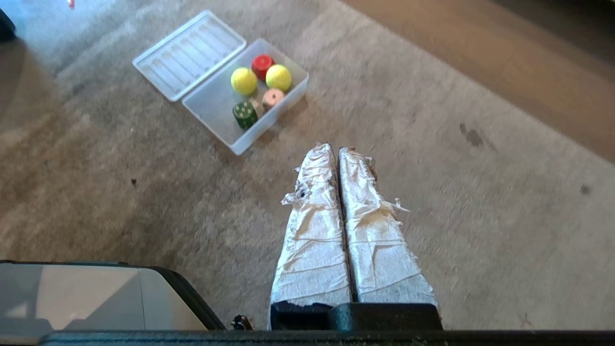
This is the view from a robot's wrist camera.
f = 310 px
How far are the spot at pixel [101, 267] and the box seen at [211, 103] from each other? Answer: about 499 mm
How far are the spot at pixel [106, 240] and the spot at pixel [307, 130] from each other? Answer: about 533 mm
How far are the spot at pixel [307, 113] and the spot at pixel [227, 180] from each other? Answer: about 267 mm
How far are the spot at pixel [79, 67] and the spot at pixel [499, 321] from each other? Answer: about 1230 mm
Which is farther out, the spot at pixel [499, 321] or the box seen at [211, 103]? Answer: the box seen at [211, 103]
